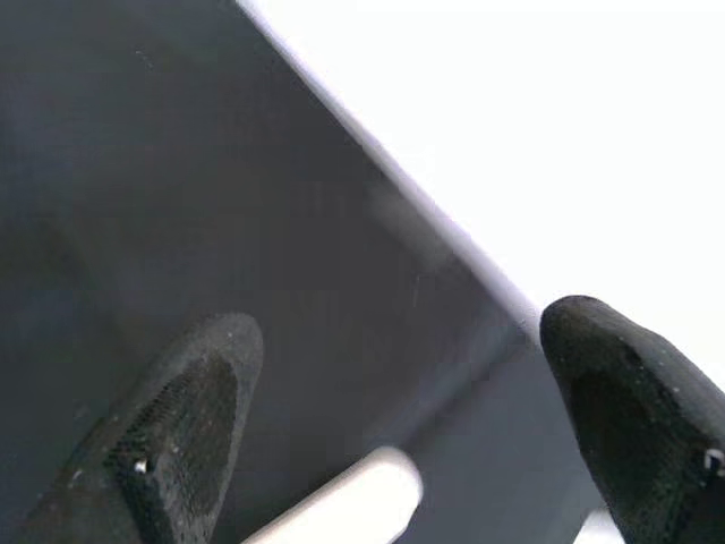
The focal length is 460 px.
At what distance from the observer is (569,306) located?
9.4cm

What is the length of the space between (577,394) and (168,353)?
0.241 feet

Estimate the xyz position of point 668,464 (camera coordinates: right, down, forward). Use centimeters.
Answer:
(4.2, 2.7, 6.3)

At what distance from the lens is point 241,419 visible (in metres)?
0.088

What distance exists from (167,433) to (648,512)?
0.070 metres

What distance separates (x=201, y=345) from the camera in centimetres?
7.9

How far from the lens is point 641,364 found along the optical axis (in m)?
0.069

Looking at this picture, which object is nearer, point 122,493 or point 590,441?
point 122,493

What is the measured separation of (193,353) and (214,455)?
0.017 metres

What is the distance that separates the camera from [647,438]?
0.217 ft

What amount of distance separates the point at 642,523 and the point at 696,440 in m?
0.019

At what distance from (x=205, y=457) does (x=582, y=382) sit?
0.066m

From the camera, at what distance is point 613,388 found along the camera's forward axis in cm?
7.3

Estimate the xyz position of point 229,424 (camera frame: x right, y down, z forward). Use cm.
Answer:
(-2.4, 2.9, 8.2)

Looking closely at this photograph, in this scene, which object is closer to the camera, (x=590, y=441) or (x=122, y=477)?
(x=122, y=477)

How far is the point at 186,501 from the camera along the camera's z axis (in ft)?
0.221

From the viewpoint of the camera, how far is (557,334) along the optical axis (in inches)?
3.64

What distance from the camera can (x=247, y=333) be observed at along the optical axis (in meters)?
0.093

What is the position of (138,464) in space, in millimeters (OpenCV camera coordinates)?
(-28, 26, 58)
